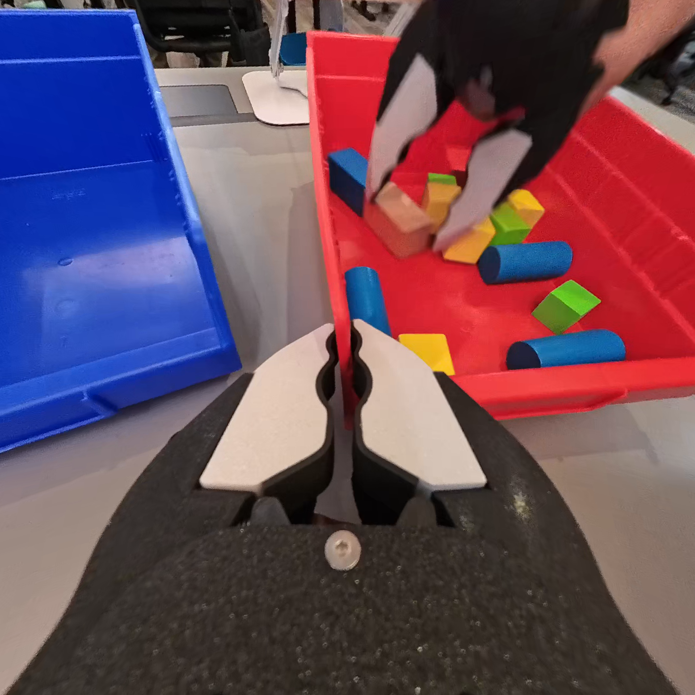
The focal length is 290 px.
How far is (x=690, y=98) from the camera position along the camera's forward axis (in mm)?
2540

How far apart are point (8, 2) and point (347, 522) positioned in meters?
3.282

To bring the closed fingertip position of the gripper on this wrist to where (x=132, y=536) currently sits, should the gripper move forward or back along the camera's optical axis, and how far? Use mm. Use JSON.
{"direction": "back", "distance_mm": 89}

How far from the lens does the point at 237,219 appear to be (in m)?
0.266

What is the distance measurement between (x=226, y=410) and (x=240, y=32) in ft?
5.274

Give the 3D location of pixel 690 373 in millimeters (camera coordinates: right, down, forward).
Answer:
(175, 13, 149)

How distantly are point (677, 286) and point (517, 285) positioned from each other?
89mm

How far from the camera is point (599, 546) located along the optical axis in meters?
0.153

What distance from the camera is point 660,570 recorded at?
149 millimetres

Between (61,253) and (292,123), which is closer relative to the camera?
(61,253)

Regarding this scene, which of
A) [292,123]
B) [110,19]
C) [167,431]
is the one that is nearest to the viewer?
[167,431]

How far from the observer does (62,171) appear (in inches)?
10.83

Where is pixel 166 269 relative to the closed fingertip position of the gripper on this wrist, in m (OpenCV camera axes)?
(-0.138, -0.050, 0.081)

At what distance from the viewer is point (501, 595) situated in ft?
0.144

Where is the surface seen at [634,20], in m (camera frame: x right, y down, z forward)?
(0.137, -0.156, 0.139)

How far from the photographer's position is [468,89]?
0.162m

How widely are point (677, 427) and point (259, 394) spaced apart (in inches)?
10.50

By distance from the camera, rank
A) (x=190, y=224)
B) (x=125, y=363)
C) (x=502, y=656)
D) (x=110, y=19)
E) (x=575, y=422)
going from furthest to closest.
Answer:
(x=110, y=19), (x=575, y=422), (x=125, y=363), (x=190, y=224), (x=502, y=656)

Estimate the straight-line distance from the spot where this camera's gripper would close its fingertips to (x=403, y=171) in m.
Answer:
0.251

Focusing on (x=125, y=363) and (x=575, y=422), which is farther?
(x=575, y=422)

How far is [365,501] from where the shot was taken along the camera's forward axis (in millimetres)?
155

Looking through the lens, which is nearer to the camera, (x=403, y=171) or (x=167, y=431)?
(x=167, y=431)

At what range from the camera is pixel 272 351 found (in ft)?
0.651

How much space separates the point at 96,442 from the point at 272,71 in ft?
1.608

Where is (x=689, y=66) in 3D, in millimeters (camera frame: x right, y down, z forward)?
(3353, -2753, 2859)

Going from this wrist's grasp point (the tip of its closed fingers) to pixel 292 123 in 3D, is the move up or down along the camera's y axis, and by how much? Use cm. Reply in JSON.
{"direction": "up", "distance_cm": 26.8}

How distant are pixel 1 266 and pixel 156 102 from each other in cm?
17.8
